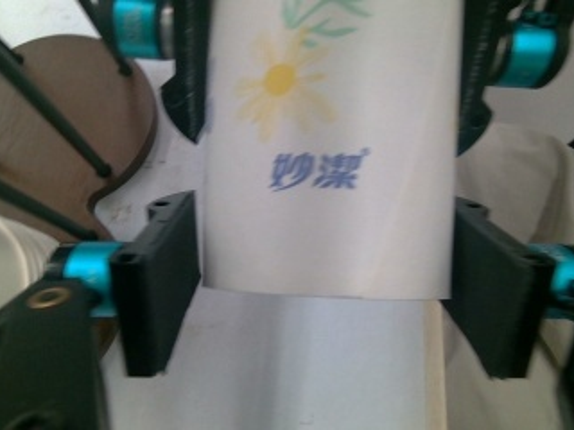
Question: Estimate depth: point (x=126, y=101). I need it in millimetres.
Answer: 222

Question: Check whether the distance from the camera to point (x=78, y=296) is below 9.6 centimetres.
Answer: yes

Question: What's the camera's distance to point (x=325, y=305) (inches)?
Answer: 8

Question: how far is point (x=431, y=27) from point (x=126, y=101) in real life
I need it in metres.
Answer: 0.20

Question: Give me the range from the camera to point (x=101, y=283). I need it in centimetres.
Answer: 7

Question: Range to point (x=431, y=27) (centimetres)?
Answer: 6

